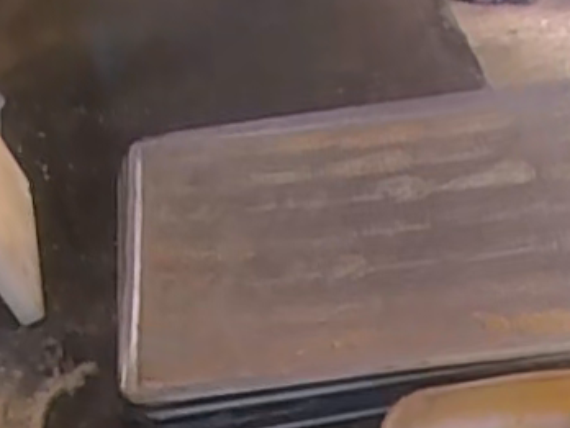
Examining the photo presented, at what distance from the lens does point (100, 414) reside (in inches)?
24.98

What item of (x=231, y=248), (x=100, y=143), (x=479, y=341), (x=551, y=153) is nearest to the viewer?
(x=479, y=341)

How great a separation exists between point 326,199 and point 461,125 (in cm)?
16.2

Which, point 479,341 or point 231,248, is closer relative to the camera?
point 479,341

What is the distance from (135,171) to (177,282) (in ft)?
0.549

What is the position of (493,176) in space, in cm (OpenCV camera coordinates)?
(17.7, -3.2, 79.0)

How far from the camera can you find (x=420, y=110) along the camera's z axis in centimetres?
88.3

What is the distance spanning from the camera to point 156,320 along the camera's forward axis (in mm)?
666

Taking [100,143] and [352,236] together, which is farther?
[100,143]

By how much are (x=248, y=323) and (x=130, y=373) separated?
91mm

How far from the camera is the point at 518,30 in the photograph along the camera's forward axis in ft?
8.808

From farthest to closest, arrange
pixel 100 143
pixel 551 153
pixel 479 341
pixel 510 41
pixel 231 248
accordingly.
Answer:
pixel 510 41 → pixel 100 143 → pixel 551 153 → pixel 231 248 → pixel 479 341

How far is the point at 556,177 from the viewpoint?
77.9 centimetres

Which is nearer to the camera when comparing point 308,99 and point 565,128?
point 565,128

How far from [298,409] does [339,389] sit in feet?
0.100

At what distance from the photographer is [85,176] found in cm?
90.7

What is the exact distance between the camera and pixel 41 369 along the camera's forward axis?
68.1cm

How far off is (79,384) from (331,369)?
0.622 feet

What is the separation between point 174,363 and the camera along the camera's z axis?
63.0cm

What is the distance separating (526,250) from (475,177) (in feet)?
0.333

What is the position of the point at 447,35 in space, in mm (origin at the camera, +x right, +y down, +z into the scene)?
(182, -200, 1030)

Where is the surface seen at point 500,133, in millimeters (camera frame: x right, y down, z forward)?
(193, -73, 835)

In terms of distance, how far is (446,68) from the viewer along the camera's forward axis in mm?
961
